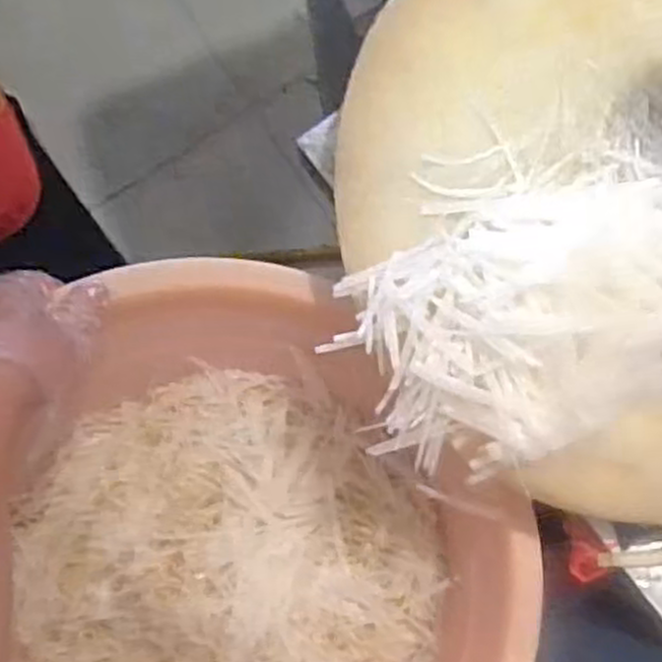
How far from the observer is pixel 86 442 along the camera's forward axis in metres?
0.63

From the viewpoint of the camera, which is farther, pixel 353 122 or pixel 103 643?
pixel 103 643

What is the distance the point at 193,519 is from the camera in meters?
0.61

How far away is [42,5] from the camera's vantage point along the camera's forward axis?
1.64 m

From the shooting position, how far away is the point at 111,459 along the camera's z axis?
24.08 inches

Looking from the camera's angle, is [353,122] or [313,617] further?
[313,617]

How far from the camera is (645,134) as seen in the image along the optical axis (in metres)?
0.50

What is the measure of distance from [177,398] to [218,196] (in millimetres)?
845

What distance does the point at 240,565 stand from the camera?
1.900ft

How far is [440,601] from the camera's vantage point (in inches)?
23.07

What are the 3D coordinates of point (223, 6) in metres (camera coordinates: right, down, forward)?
(-0.189, -0.588, 1.721)

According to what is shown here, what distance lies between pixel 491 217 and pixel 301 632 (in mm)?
327

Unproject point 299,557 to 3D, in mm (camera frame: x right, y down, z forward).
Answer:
(-24, 173, 586)

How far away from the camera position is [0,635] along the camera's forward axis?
0.35 metres

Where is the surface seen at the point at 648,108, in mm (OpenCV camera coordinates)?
(199, -134, 509)

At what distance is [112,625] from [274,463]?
6.88 inches

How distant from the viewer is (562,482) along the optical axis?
1.529 feet

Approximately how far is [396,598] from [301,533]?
0.09 meters

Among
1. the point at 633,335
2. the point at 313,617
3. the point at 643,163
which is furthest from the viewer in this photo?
the point at 313,617

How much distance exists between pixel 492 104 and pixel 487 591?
12.44 inches

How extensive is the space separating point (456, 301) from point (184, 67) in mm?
1089

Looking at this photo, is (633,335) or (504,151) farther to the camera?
(504,151)

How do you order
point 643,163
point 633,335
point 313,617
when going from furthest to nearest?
point 313,617
point 643,163
point 633,335
